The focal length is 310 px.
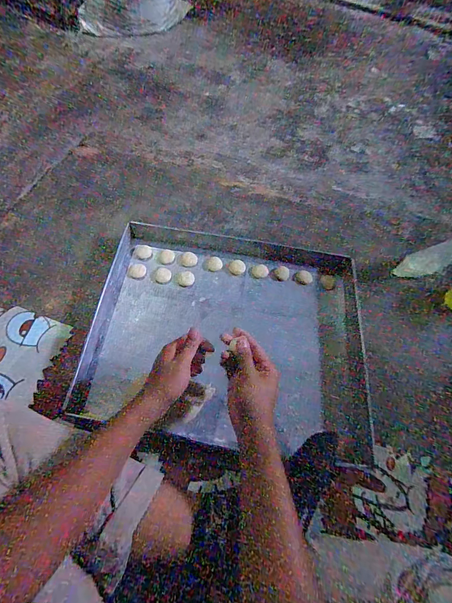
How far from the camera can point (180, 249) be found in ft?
2.375

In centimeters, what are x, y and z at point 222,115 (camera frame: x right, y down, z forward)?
(-1.1, -60.8, 99.6)

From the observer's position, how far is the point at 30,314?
1.996 ft

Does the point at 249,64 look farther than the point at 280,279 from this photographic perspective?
Yes

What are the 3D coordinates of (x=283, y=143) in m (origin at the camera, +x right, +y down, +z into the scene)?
(0.172, -0.487, 0.949)

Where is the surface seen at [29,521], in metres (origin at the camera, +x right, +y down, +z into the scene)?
(-0.232, 0.256, 0.365)

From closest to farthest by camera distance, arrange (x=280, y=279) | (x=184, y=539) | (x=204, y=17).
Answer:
(x=184, y=539), (x=280, y=279), (x=204, y=17)

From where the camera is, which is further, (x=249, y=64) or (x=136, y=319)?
(x=249, y=64)

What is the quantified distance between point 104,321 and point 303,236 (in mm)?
500

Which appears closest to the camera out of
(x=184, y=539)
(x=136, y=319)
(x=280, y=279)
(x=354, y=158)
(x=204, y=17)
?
(x=184, y=539)

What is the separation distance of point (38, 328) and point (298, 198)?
0.700 m

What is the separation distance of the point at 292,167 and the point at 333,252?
323 millimetres

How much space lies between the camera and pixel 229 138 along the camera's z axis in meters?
0.937

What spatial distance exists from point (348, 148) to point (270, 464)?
93.5 centimetres

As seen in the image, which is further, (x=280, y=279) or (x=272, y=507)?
(x=280, y=279)

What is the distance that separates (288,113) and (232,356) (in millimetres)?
894

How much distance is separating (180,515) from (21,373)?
14.73 inches

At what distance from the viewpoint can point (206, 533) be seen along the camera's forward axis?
0.423 m

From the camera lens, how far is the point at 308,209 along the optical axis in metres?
0.822

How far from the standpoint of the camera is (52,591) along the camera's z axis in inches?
13.68

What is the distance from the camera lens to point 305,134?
39.24 inches

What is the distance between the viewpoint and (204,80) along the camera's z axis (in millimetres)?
1035

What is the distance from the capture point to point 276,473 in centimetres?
44.1
